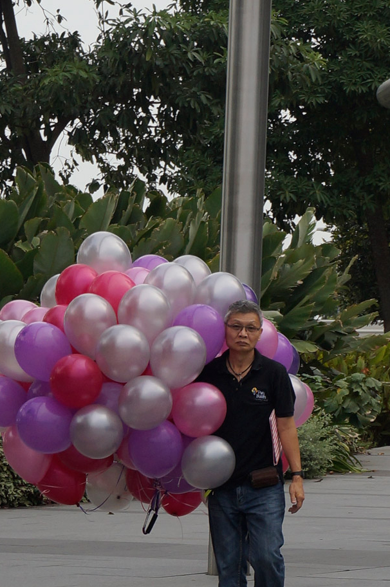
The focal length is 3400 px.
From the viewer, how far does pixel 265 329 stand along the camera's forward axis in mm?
17230

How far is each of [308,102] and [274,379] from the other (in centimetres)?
4957

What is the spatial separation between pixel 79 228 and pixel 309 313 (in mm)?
5843

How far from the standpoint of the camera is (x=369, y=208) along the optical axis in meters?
70.0

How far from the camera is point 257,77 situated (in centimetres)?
2286

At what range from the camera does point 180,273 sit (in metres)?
16.5

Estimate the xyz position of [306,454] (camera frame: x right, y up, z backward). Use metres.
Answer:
(1.32, -1.90, -40.18)

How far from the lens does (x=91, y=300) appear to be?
15.9 m

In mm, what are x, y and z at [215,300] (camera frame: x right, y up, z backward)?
(99, -36, -16673)

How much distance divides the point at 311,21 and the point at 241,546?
5191cm

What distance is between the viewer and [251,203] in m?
22.9

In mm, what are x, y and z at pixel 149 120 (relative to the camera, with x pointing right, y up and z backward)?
(-795, 3030, -59716)

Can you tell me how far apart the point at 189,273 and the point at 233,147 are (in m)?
5.88

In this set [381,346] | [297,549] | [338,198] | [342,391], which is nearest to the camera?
[297,549]

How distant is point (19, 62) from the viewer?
199 ft

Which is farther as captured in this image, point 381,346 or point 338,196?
point 338,196

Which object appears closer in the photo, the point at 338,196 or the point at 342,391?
the point at 342,391

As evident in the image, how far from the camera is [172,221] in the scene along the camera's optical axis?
41.9 meters

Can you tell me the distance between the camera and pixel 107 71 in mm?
57047

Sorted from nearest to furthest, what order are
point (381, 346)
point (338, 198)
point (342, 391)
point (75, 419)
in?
point (75, 419) < point (342, 391) < point (381, 346) < point (338, 198)

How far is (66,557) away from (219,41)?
108 ft

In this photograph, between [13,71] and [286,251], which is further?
[13,71]

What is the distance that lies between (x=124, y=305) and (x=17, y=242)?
83.1ft
